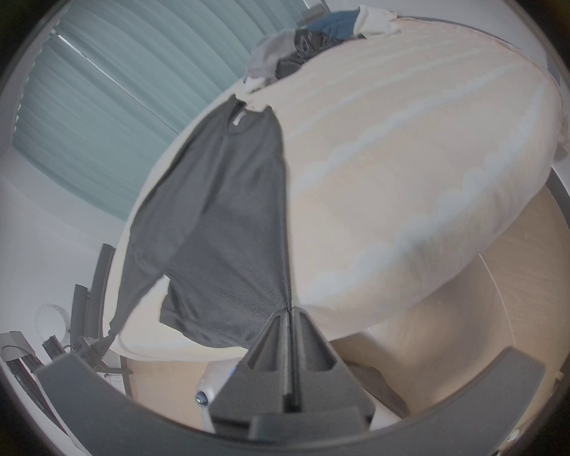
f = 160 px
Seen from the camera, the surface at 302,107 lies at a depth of 17.4 cm.
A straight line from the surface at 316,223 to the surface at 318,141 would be 8.1 cm long.
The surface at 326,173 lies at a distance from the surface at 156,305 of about 27.5 cm.
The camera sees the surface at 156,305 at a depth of 17.9 cm.
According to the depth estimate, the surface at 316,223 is 9.8 cm from the camera.
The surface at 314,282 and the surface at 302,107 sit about 20.5 cm from each other.
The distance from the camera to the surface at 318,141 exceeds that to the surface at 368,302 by 4.7 cm.
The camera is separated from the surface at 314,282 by 8.7 cm.
